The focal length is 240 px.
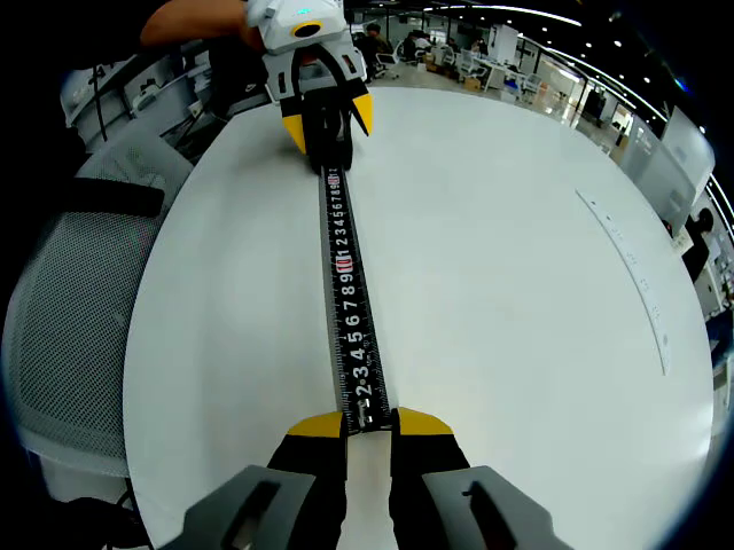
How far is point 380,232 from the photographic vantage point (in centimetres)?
19.0

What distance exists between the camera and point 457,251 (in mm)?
182

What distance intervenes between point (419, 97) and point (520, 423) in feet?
1.821

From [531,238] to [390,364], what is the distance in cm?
17.9

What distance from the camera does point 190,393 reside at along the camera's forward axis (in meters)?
0.125

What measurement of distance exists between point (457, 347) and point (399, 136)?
0.273 meters

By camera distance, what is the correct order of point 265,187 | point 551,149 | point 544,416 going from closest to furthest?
point 544,416
point 265,187
point 551,149

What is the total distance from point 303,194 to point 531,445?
281 mm

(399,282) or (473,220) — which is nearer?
(399,282)

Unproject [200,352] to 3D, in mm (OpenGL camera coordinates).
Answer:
(-123, -44, -140)

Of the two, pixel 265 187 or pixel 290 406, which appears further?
pixel 265 187

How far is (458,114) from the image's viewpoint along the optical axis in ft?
1.118

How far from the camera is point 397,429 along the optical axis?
0.090 meters

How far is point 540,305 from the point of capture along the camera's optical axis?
0.525 feet

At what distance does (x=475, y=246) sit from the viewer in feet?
0.606

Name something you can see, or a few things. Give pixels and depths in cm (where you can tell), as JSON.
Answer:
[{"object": "blade", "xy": [343, 265], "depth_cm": 15.7}, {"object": "mesh chair", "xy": [70, 308]}]

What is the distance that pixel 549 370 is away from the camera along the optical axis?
13.5 cm

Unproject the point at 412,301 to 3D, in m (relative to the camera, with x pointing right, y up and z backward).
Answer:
(0.028, -0.007, -0.161)
